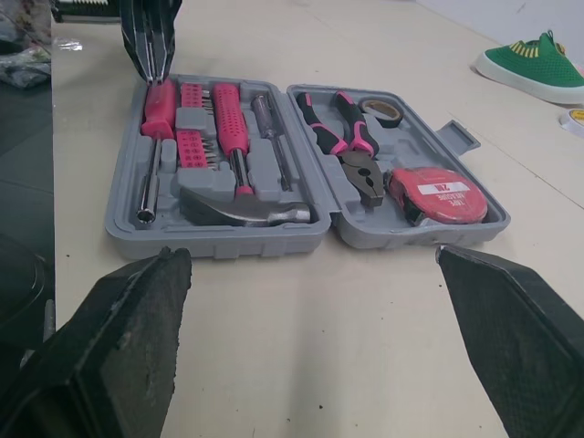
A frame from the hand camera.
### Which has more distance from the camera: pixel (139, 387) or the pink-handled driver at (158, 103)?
The pink-handled driver at (158, 103).

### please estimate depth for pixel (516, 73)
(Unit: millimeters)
About 534 mm.

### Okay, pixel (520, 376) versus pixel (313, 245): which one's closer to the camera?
Pixel (520, 376).

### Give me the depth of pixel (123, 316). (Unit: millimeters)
About 61 mm.

